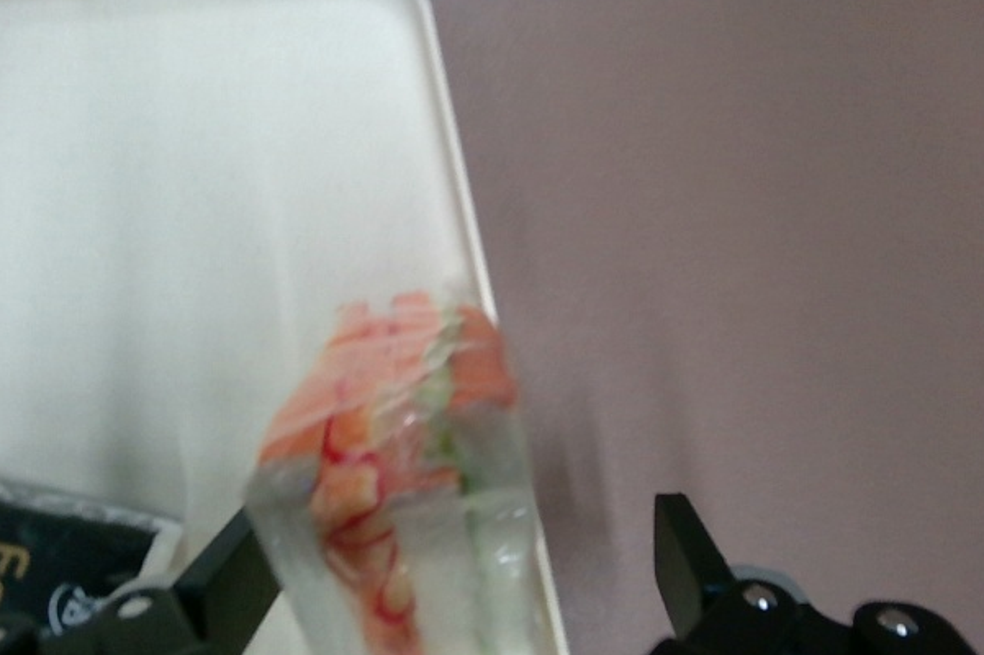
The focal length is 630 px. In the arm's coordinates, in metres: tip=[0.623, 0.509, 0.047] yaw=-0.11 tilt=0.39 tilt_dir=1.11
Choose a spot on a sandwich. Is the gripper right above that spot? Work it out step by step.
Sandwich: pixel (413, 482)
Going straight down, the gripper lands at: (475, 500)
Error right in the picture ≈ -0.015 m
Error up in the picture ≈ 0.006 m
Picture right, in the arm's axes = (cos(yaw), sin(yaw)) = (cos(-0.11), sin(-0.11)) = (0.994, -0.110)
Picture up, in the arm's axes = (-sin(yaw), cos(yaw)) = (0.110, 0.994)
Move = error right × picture right + error up × picture up = -0.015 × (0.994, -0.110) + 0.006 × (0.110, 0.994) = (-0.014, 0.008) m
New position = tip + move = (0.623, 0.509) + (-0.014, 0.008) = (0.609, 0.517) m
Distance to move = √((-0.014)² + 0.008²) = 0.016 m
Lined up (within 0.02 m)? 0.016 < 0.02, so yes
